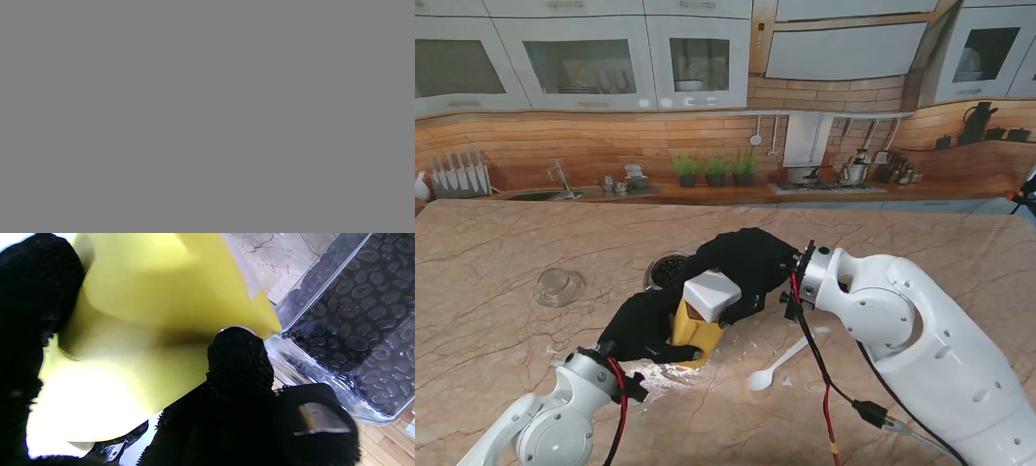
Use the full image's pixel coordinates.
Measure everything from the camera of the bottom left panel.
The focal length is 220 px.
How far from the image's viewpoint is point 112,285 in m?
0.075

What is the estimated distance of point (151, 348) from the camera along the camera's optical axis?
0.094m

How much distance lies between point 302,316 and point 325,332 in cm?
1.8

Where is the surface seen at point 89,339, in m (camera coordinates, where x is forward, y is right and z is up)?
(0.086, -0.046, 0.004)

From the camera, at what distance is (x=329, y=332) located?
0.430 feet

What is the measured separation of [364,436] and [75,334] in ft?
2.038

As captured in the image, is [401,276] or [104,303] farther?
[401,276]

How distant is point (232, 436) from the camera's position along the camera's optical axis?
67 millimetres

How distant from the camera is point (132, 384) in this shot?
4.16 inches

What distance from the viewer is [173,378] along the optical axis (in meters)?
0.107

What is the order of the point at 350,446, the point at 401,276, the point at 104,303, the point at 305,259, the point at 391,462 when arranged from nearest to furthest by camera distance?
the point at 350,446, the point at 104,303, the point at 401,276, the point at 305,259, the point at 391,462

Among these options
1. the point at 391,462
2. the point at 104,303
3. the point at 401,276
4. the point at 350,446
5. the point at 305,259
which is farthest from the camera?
the point at 391,462

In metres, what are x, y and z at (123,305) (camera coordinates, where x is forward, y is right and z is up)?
(0.080, -0.030, 0.016)

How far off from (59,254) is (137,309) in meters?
0.030

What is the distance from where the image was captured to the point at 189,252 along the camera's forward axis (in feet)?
0.235

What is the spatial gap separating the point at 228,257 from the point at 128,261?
1.42 inches

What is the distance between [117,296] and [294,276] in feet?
1.099

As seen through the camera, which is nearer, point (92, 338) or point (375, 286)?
point (92, 338)

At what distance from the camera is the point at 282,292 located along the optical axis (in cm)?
45.4

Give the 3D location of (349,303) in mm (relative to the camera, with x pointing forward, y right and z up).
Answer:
(130, 87, 28)

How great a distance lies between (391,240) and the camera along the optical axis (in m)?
0.128

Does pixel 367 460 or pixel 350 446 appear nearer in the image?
pixel 350 446

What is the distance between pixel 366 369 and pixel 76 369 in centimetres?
15.0
